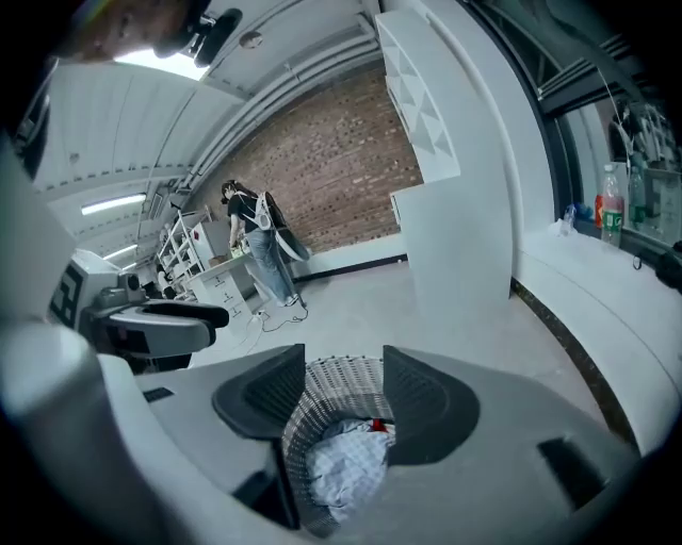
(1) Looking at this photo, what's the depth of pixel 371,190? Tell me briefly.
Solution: From where the picture was taken, pixel 371,190 is about 174 cm away.
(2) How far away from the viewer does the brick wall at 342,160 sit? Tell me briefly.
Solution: The camera is separated from the brick wall at 342,160 by 169 cm.
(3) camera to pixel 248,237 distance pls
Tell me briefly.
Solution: Seen from the camera, pixel 248,237 lies at a depth of 153 cm.
